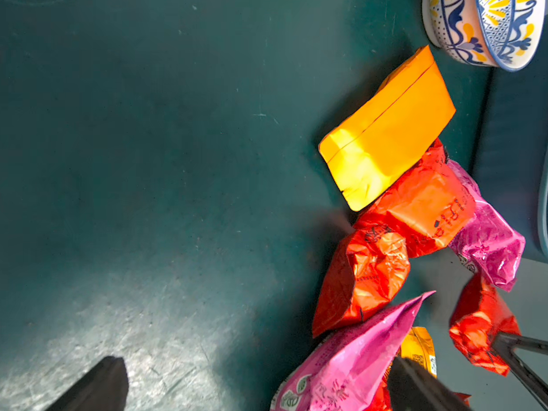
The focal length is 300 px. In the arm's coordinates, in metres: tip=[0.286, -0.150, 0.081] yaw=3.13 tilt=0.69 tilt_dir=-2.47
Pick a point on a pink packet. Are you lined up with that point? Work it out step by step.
Pink packet: pixel (326, 392)
Spot straight below the gripper: (186, 305)
Error right in the image ≈ 0.061 m
Error up in the image ≈ -0.043 m
Image right, in the arm's axes = (cos(yaw), sin(yaw)) = (cos(3.13), sin(3.13)) = (-1.000, 0.012)
Image up, in the arm's axes = (-sin(yaw), cos(yaw)) = (-0.012, -1.000)
Move = error right × image right + error up × image up = 0.061 × (-1.000, 0.012) + (-0.043) × (-0.012, -1.000) = (-0.060, 0.044) m
Target = tip + move = (0.286, -0.150) + (-0.060, 0.044) = (0.226, -0.106) m
Length of the move = √((-0.060)² + 0.044²) = 0.074 m
Lined up (within 0.02 m)? 0.074 ≥ 0.02, so no
